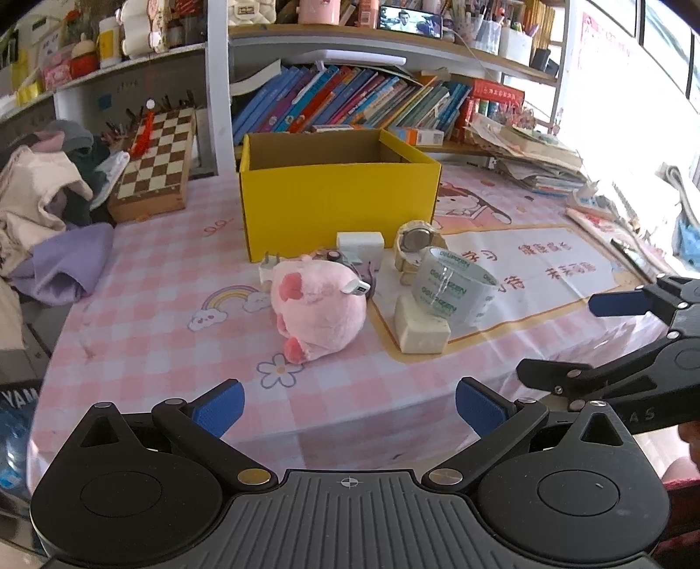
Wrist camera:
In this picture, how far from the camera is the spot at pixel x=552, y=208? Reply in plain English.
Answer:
In camera coordinates, the spot at pixel x=552, y=208 has a depth of 63.1 centimetres.
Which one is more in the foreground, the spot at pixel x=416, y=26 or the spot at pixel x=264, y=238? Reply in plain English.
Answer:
Between the spot at pixel x=264, y=238 and the spot at pixel x=416, y=26, the nearer to the camera turns out to be the spot at pixel x=264, y=238.
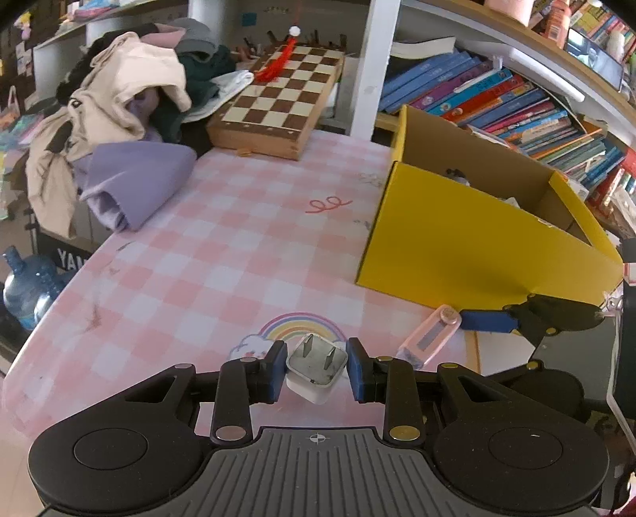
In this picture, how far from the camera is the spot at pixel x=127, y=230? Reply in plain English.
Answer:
In camera coordinates, the spot at pixel x=127, y=230 has a depth of 26.5 centimetres.
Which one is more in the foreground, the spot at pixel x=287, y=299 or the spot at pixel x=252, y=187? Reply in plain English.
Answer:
Between the spot at pixel x=252, y=187 and the spot at pixel x=287, y=299, the nearer to the camera turns out to be the spot at pixel x=287, y=299.
